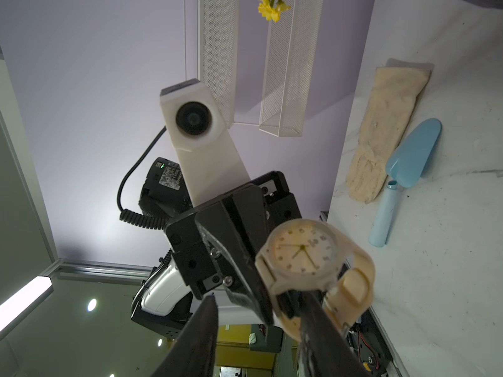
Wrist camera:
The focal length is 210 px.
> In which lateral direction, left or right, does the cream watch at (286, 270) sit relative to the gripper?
Hmm, right.
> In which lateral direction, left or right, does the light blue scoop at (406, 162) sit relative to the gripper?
Hmm, right.
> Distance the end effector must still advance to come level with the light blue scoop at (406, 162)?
21.7cm in the pointing direction.
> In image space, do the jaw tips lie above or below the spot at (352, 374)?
The jaw tips appear above the spot at (352, 374) in the frame.
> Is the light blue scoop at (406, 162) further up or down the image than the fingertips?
The light blue scoop at (406, 162) is further up in the image.
